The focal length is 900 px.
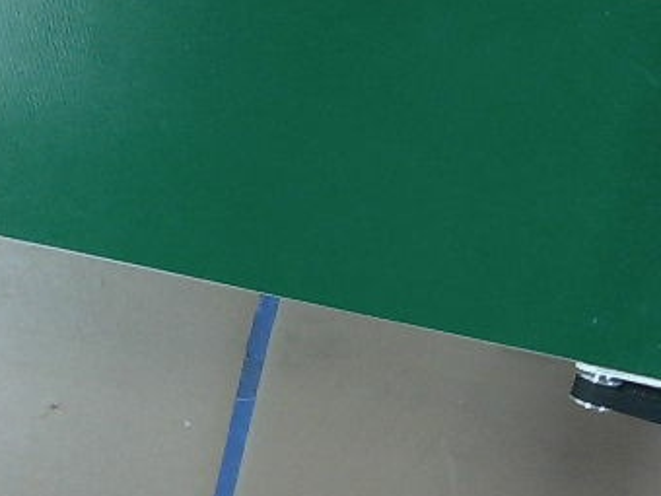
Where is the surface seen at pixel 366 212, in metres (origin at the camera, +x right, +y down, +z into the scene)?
(0.014, -0.014, 0.364)

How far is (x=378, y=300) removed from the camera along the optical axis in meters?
0.371

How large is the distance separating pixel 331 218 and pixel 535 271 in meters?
0.086

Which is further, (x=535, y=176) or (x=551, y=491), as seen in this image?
(x=551, y=491)

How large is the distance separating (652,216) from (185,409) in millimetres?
241

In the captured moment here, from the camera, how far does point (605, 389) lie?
0.412 meters

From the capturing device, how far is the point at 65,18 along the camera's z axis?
1.141ft

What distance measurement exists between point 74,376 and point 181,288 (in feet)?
0.234

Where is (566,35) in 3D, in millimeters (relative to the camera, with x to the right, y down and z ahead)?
(91, -82, 351)

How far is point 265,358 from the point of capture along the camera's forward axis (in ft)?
1.481

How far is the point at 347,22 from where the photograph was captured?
349 mm

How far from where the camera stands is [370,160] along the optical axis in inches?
14.17

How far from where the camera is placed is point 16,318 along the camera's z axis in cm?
44.5

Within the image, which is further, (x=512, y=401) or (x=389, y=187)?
(x=512, y=401)

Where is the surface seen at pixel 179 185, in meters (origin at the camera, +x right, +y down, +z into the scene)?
(-0.060, -0.025, 0.361)

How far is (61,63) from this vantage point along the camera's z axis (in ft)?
1.152

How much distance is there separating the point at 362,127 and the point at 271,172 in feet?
0.132

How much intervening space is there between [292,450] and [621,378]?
16.6cm

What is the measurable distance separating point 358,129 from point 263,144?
38mm

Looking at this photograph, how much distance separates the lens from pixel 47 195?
14.20 inches

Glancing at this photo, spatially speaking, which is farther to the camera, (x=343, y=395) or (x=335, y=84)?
(x=343, y=395)
